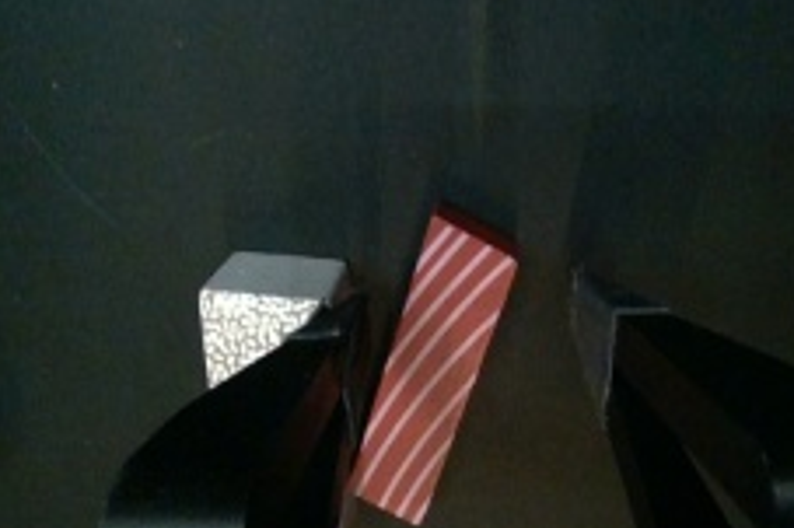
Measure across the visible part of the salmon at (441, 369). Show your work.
True span ≈ 2.2 cm
Endpoints: (391, 354), (474, 380)
Span in the image = √((474 − 391)² + (380 − 354)²) = 87 px
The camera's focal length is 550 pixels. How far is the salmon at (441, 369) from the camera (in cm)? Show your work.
Depth = focal length × true span ÷ span in the image = 550 × 2.2 ÷ 87 = 13.9 cm
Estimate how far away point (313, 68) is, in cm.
14.5
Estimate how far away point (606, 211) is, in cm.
14.2
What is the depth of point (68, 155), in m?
0.161
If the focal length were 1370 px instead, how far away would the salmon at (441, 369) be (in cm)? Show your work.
Depth = focal length × true span ÷ span in the image = 1370 × 2.2 ÷ 87 = 34.6 cm
